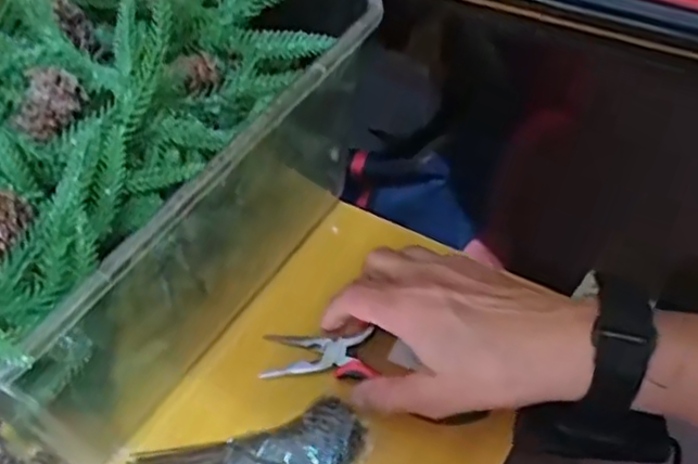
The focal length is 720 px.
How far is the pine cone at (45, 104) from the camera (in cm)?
31.4
